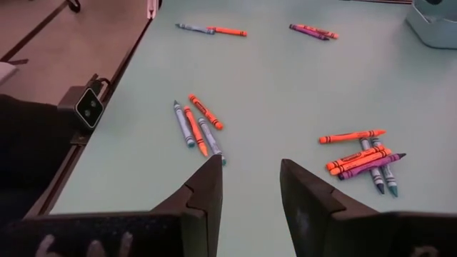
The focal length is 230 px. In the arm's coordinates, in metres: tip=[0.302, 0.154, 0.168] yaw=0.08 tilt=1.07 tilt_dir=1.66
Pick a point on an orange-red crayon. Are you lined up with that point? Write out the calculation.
Orange-red crayon: pixel (210, 116)
Spot straight below the gripper: (246, 254)
Offset right in the image ≈ -0.047 m
Offset up in the image ≈ 0.178 m
Image right, in the arm's axes = (cos(yaw), sin(yaw)) = (cos(0.08), sin(0.08)) = (0.997, 0.080)
Image up, in the arm's axes = (-sin(yaw), cos(yaw)) = (-0.080, 0.997)
Move = offset right * image right + offset up * image up = -0.047 * (0.997, 0.080) + 0.178 * (-0.080, 0.997) = (-0.061, 0.174) m
Target = tip + move = (0.302, 0.154) + (-0.061, 0.174) = (0.241, 0.328) m
Length of the move = sqrt((-0.061)^2 + 0.174^2) = 0.184 m
Lined up (within 0.02 m)? 0.184 >= 0.02, so no
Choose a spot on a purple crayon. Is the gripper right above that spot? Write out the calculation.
Purple crayon: pixel (393, 158)
Spot straight below the gripper: (246, 254)
Offset right in the image ≈ 0.190 m
Offset up in the image ≈ 0.104 m
Image right, in the arm's axes = (cos(yaw), sin(yaw)) = (cos(0.08), sin(0.08)) = (0.997, 0.080)
Image up, in the arm's axes = (-sin(yaw), cos(yaw)) = (-0.080, 0.997)
Move = offset right * image right + offset up * image up = 0.190 * (0.997, 0.080) + 0.104 * (-0.080, 0.997) = (0.181, 0.119) m
Target = tip + move = (0.302, 0.154) + (0.181, 0.119) = (0.483, 0.273) m
Length of the move = sqrt(0.181^2 + 0.119^2) = 0.217 m
Lined up (within 0.02 m)? 0.217 >= 0.02, so no
